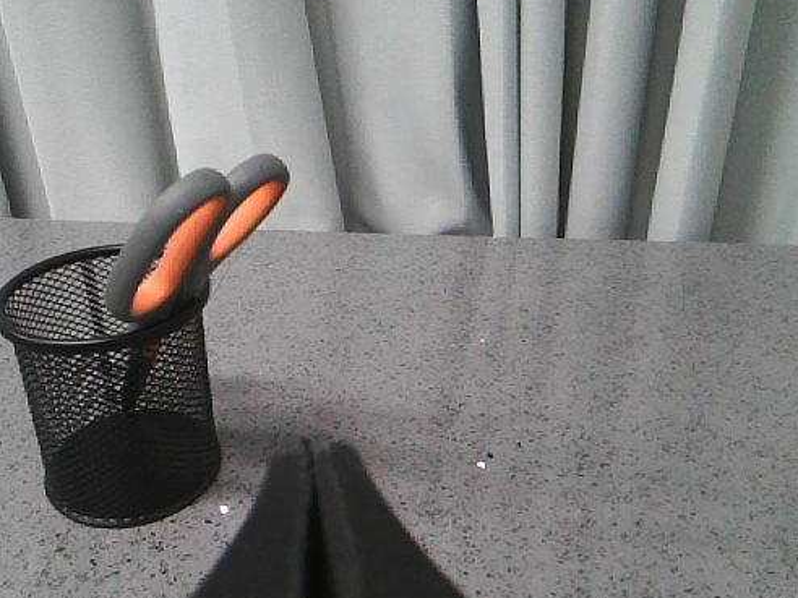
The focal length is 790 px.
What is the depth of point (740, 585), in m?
0.30
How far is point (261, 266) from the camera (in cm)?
55.7
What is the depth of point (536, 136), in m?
0.55
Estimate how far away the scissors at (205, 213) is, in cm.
27.3
